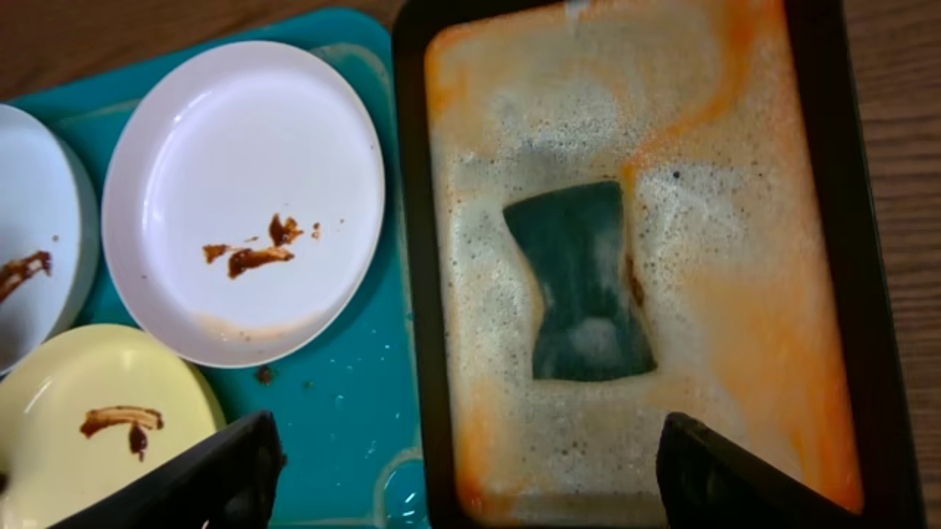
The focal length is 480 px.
Tell me the sideways distance I'd have to cover to line up with the plate at pixel 246,159. Reply in plain English.
136 millimeters to the left.
Distance from the jaw tips to the plate at pixel 246,159 along the approach axis? Reply in plain English.
217 millimeters.
